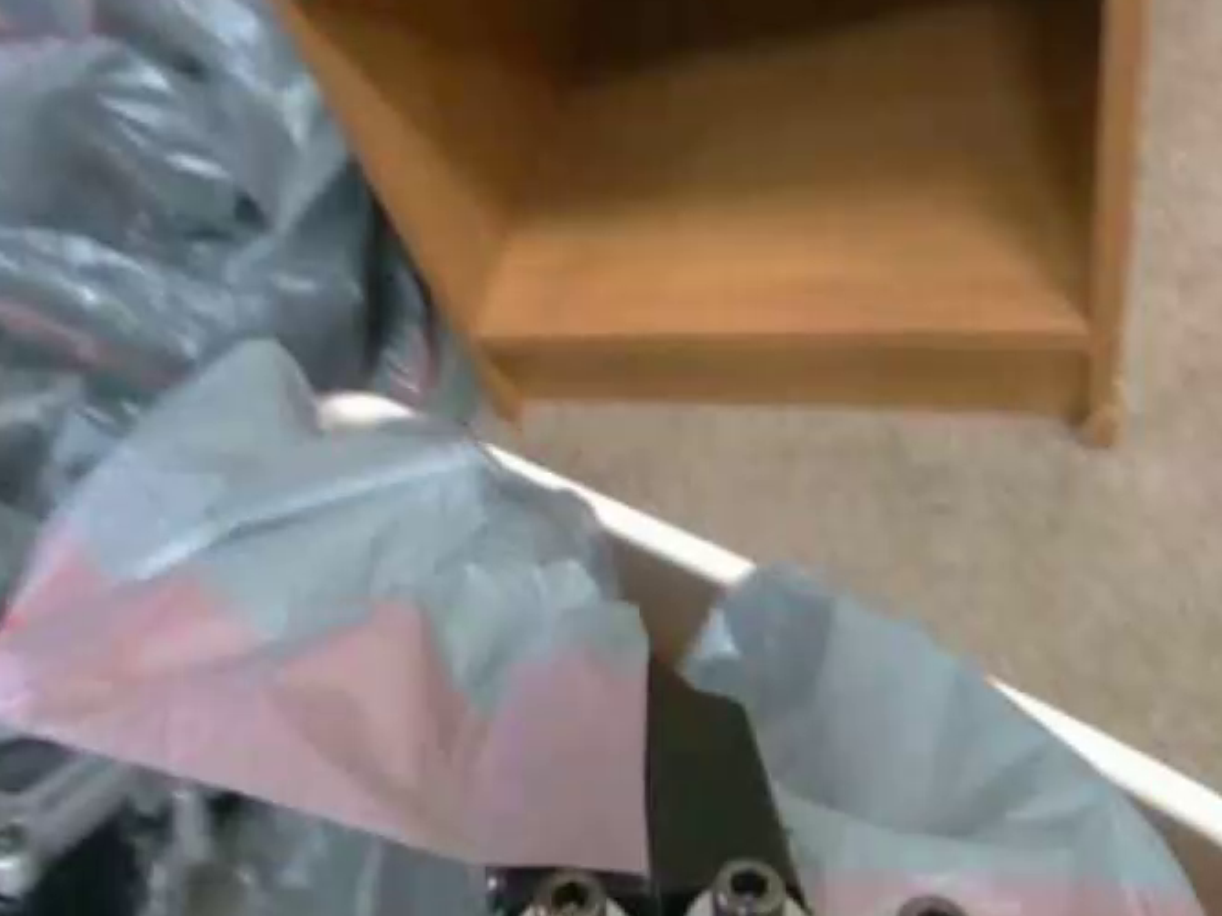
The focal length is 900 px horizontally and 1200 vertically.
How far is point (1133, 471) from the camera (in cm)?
47.2
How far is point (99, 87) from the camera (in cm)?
60.5
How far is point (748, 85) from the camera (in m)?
0.608
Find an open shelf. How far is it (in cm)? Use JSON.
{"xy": [794, 279], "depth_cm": 53.1}
